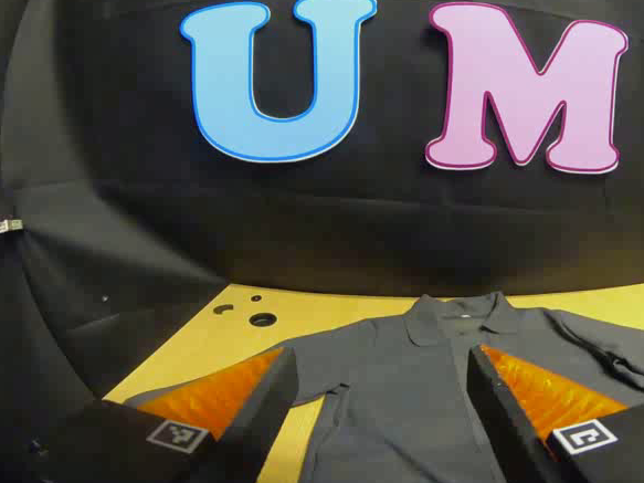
**Question:** Point to a yellow wooden counter, then give the depth in inches.
**Answer:** x=339, y=313, 26.0 inches

**Question:** How much distance separates the camera from the surface at x=81, y=181? In inches, please. Digits only.
**Answer:** 25.2

**Question:** distance camera the surface at x=376, y=218
In inches, please. Digits only.
**Answer:** 23.5

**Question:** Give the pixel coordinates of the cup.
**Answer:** no cup in view

